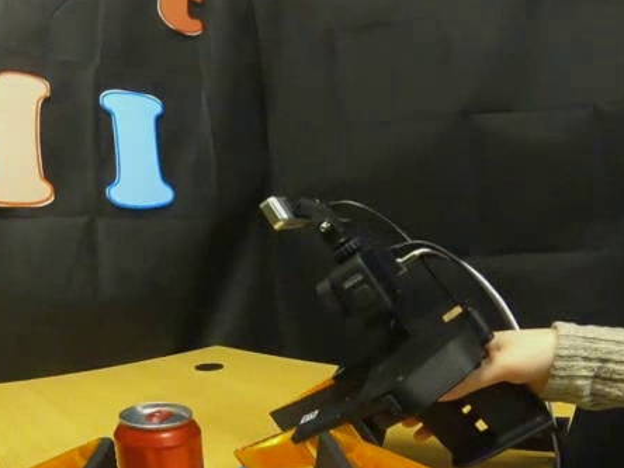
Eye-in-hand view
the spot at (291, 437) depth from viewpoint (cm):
27.6
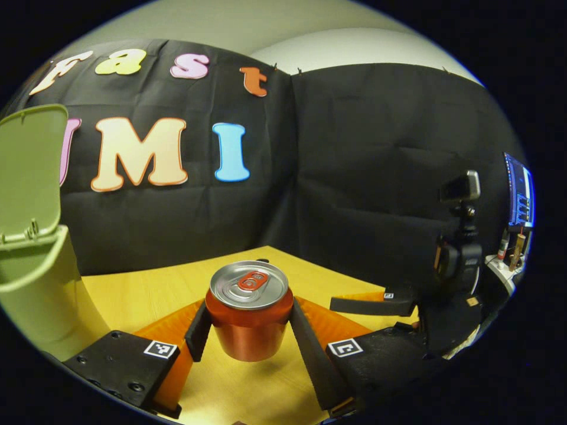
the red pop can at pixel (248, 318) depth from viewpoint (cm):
9.7
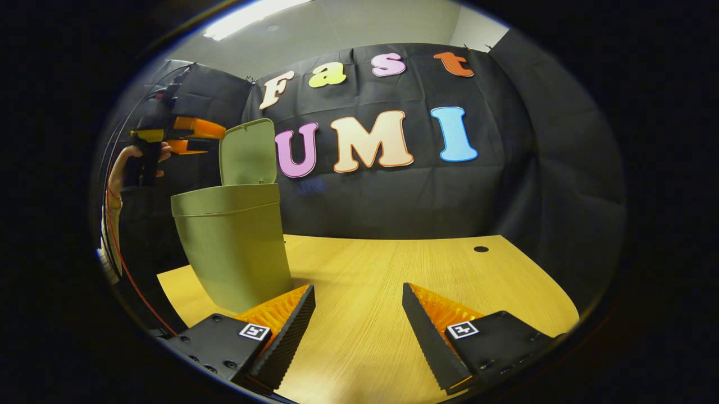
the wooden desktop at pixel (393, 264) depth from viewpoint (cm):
56.7
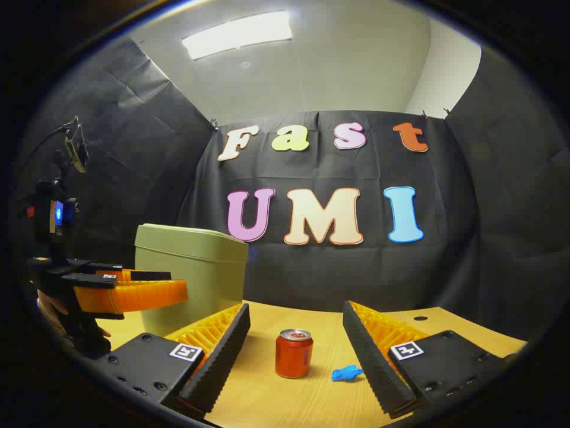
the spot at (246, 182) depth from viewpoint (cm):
115.7
